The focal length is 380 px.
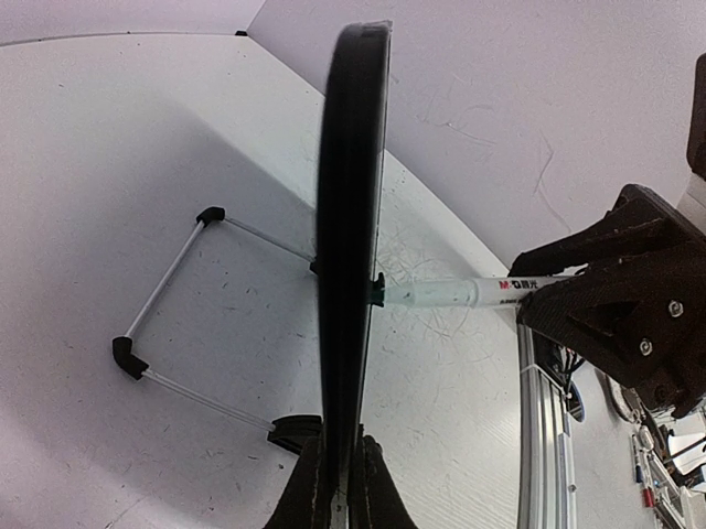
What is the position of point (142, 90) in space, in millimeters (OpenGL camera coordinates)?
(-218, 181, -341)

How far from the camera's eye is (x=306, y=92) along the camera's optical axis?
0.629 m

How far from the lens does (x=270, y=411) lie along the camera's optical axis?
22.1 cm

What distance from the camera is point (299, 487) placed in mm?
67

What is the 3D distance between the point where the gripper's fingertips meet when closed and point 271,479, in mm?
130

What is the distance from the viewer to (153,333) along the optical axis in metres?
0.205

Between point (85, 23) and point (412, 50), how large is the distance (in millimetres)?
539

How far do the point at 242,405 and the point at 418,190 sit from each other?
51.3 centimetres

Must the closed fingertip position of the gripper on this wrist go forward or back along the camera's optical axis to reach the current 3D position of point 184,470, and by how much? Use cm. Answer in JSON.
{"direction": "forward", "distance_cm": 7.1}

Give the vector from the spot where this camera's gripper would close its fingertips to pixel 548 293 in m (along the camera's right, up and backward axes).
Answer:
(0.063, 0.041, -0.011)

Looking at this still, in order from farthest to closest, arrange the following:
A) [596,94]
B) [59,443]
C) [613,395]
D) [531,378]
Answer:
[613,395], [596,94], [531,378], [59,443]

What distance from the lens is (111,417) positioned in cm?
15.8

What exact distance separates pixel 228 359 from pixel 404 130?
22.46 inches

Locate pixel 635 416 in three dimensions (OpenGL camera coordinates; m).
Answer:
(0.660, -0.358, -0.617)

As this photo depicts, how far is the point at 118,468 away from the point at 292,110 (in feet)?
1.686

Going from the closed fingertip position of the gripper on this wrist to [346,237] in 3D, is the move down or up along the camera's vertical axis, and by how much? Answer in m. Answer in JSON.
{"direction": "up", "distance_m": 0.054}

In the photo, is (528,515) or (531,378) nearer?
(528,515)

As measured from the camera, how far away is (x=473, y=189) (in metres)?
0.674

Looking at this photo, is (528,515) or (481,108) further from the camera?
(481,108)

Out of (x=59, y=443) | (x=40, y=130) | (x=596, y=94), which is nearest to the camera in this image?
(x=59, y=443)

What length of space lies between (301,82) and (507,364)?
1.938ft

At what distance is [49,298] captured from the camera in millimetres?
170

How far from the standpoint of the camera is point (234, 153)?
372mm

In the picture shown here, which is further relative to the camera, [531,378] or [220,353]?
[531,378]

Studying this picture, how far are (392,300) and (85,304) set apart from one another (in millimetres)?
184

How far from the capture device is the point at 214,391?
0.207 m

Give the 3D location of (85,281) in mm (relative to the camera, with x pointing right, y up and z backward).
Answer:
(-158, -15, -193)
